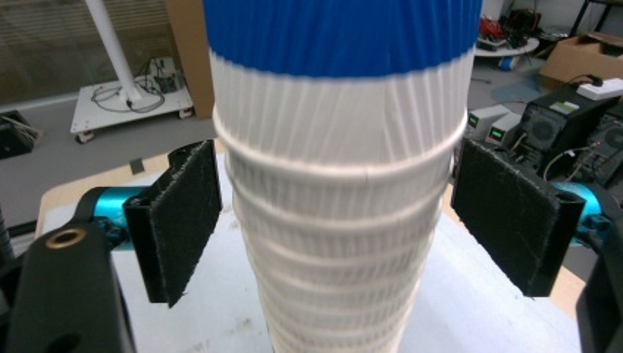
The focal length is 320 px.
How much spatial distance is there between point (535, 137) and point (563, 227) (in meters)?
1.550

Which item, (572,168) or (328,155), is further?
(572,168)

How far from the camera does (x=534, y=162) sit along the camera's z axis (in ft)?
4.489

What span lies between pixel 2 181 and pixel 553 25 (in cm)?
397.3

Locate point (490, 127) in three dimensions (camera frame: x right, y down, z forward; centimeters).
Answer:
(90.1, -24.6, 160.4)

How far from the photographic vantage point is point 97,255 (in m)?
0.059

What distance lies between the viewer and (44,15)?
6.565 ft

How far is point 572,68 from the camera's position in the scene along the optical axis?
1964 millimetres

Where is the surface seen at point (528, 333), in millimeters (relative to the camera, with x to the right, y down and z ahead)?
(218, 158, 318)

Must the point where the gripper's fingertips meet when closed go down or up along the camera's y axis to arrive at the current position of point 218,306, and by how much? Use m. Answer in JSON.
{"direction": "down", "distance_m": 0.138}

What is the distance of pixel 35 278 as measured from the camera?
0.053 metres

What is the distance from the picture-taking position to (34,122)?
1989 millimetres

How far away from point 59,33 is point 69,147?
899 mm

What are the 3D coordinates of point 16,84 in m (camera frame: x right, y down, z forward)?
(-1.939, -0.601, 2.090)

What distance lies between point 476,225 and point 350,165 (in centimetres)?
5.3

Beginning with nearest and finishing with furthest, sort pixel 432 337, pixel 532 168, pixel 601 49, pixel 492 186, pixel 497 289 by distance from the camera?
pixel 492 186
pixel 432 337
pixel 497 289
pixel 532 168
pixel 601 49

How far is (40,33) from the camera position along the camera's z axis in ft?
6.667

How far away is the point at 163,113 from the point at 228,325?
6.458 feet

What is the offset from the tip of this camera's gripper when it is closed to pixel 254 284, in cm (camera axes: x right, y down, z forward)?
(-7.4, 12.0, 25.8)

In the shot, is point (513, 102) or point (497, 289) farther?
point (513, 102)

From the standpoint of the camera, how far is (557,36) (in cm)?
249.6

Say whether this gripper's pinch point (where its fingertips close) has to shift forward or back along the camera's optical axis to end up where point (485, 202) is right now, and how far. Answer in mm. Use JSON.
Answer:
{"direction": "back", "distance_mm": 19}

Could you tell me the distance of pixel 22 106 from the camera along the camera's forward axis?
2156 millimetres

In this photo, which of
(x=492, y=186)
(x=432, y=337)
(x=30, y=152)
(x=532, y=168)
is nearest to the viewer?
(x=492, y=186)

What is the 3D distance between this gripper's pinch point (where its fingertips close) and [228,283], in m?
0.305

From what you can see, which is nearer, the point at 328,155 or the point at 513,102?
the point at 328,155

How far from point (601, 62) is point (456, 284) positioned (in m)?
2.224
